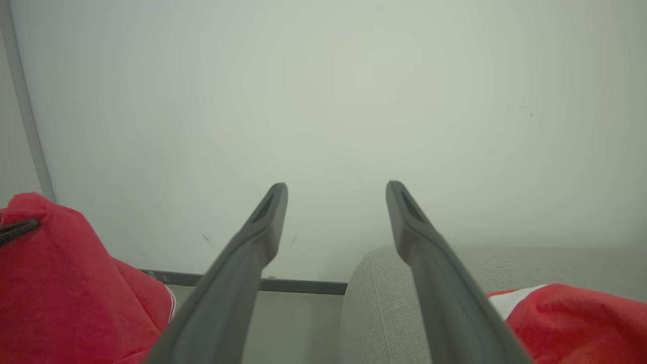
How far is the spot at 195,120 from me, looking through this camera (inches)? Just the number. 26.8
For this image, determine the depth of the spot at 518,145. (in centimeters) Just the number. 66.5
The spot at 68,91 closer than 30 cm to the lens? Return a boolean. false
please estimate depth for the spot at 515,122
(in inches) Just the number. 25.3
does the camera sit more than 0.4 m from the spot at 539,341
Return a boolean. false
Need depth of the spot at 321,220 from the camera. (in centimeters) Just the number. 78.2
